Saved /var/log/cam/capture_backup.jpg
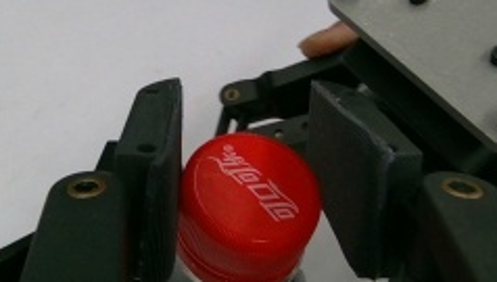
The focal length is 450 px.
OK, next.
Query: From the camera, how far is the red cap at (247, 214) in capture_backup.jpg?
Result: 95 millimeters
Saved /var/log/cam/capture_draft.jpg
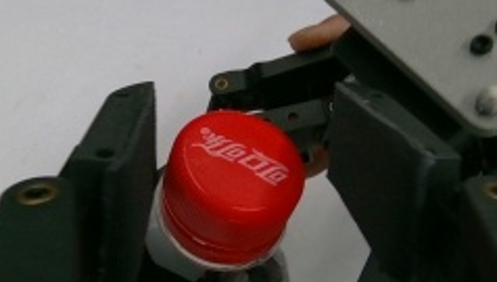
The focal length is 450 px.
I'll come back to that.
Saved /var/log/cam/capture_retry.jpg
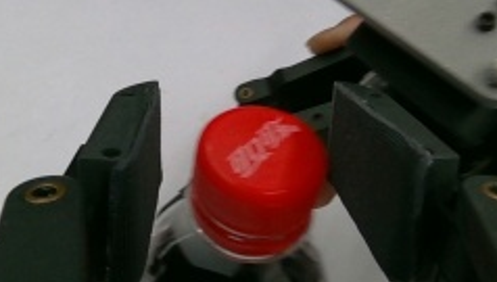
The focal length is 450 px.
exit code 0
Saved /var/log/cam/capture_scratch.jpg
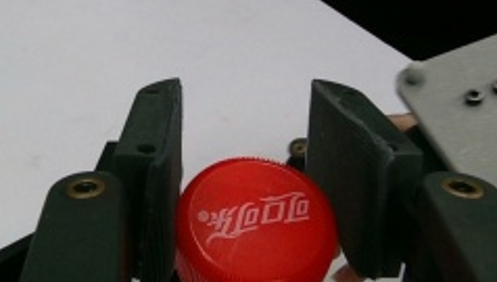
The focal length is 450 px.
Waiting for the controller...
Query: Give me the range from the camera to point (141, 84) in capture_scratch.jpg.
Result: 379 millimeters
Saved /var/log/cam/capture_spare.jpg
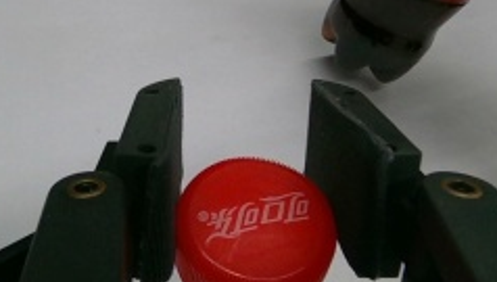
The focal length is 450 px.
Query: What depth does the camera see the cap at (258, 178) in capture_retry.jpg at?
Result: 90 millimeters
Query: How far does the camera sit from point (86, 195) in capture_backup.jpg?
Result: 70 millimeters
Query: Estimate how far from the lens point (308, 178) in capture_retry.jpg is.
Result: 90 millimeters
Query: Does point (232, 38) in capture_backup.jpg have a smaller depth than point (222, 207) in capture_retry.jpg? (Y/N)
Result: N
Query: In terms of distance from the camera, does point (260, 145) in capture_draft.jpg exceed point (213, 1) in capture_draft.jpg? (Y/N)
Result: N
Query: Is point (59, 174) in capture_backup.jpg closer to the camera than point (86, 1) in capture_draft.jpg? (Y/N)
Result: Y
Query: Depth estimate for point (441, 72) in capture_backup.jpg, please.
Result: 109 millimeters
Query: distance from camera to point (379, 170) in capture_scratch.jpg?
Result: 83 millimeters
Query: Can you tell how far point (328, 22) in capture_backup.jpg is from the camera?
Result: 445 millimeters
